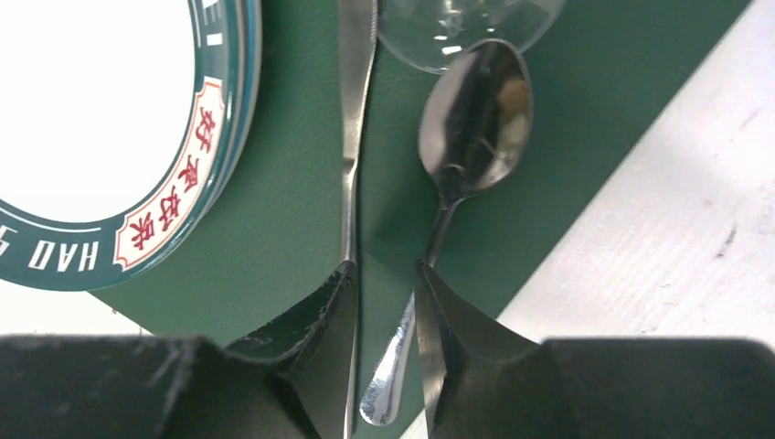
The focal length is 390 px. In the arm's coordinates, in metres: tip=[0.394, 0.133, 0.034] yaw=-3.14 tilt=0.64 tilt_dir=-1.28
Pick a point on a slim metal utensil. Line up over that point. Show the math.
Slim metal utensil: at (354, 49)
Going straight down, the gripper lands at: (387, 251)
Error right in the picture ≈ -0.012 m
Error up in the picture ≈ 0.078 m
Picture right, in the arm's axes = (cos(yaw), sin(yaw)) = (cos(-3.14), sin(-3.14)) = (-1.000, -0.002)
Picture up, in the arm's axes = (-sin(yaw), cos(yaw)) = (0.002, -1.000)
Move = error right × picture right + error up × picture up = -0.012 × (-1.000, -0.002) + 0.078 × (0.002, -1.000) = (0.012, -0.078) m
Goal = tip + move = (0.394, 0.133) + (0.012, -0.078) = (0.406, 0.055) m
Length of the move = √(0.012² + (-0.078)²) = 0.079 m
Lined up before moving (within 0.02 m)? 0.079 ≥ 0.02, so no
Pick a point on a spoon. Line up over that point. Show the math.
Spoon: at (477, 114)
Going straight down, the gripper lands at: (387, 251)
Error right in the picture ≈ 0.033 m
Error up in the picture ≈ 0.056 m
Picture right, in the arm's axes = (cos(yaw), sin(yaw)) = (cos(-3.14), sin(-3.14)) = (-1.000, -0.002)
Picture up, in the arm's axes = (-sin(yaw), cos(yaw)) = (0.002, -1.000)
Move = error right × picture right + error up × picture up = 0.033 × (-1.000, -0.002) + 0.056 × (0.002, -1.000) = (-0.033, -0.056) m
Goal = tip + move = (0.394, 0.133) + (-0.033, -0.056) = (0.361, 0.077) m
Length of the move = √((-0.033)² + (-0.056)²) = 0.065 m
Lined up before moving (within 0.02 m)? 0.065 ≥ 0.02, so no
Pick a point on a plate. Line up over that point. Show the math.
Plate: at (122, 130)
Going straight down, the gripper lands at: (387, 251)
Error right in the picture ≈ -0.107 m
Error up in the picture ≈ 0.049 m
Picture right, in the arm's axes = (cos(yaw), sin(yaw)) = (cos(-3.14), sin(-3.14)) = (-1.000, -0.002)
Picture up, in the arm's axes = (-sin(yaw), cos(yaw)) = (0.002, -1.000)
Move = error right × picture right + error up × picture up = -0.107 × (-1.000, -0.002) + 0.049 × (0.002, -1.000) = (0.107, -0.049) m
Goal = tip + move = (0.394, 0.133) + (0.107, -0.049) = (0.501, 0.084) m
Length of the move = √(0.107² + (-0.049)²) = 0.118 m
Lined up before moving (within 0.02 m)? 0.118 ≥ 0.02, so no
